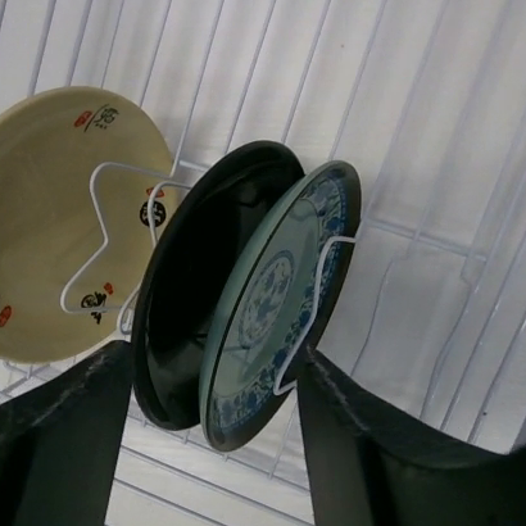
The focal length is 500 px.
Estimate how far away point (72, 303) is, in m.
0.294
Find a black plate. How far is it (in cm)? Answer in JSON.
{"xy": [211, 227], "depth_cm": 20.3}
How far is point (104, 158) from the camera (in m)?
0.270
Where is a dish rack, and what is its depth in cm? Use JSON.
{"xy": [481, 108], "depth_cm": 28.2}
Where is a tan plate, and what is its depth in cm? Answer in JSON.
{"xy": [17, 227], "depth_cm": 24.7}
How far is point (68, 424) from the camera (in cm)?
9.3
